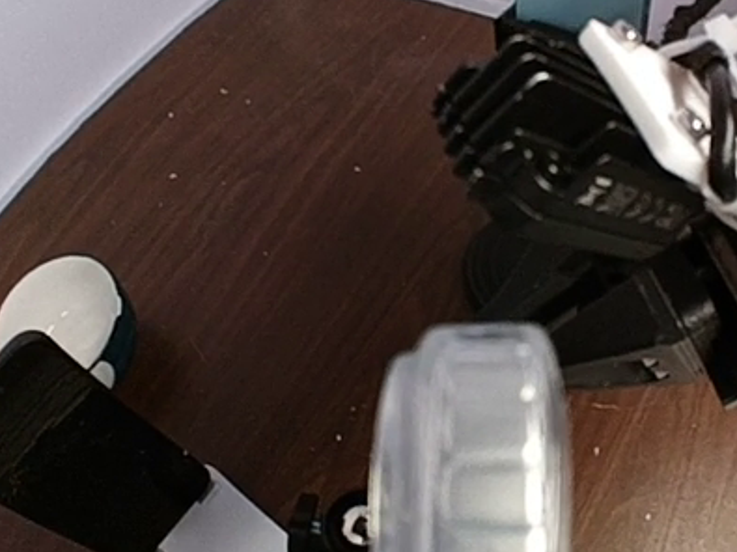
Is it the point at x=222, y=120 or the point at x=349, y=206 that's closer to the camera?
Answer:
The point at x=349, y=206
From this vantage point, how far off is the point at x=90, y=110?
Answer:
Around 63.6 centimeters
So how far away from us is the point at x=338, y=282 in this picture?
Answer:
Around 46.9 centimeters
what depth is the point at x=446, y=275 at
Answer:
Around 46.0 centimeters
